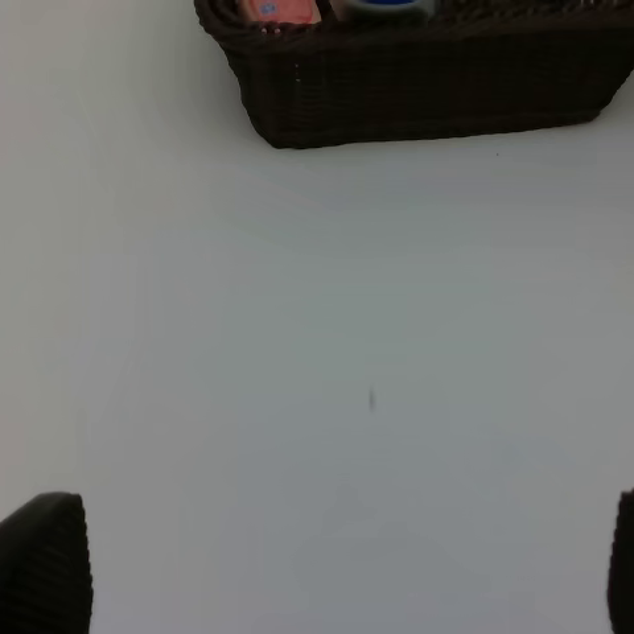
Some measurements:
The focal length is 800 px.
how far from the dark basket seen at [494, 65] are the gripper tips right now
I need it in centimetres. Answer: ~40.4 centimetres
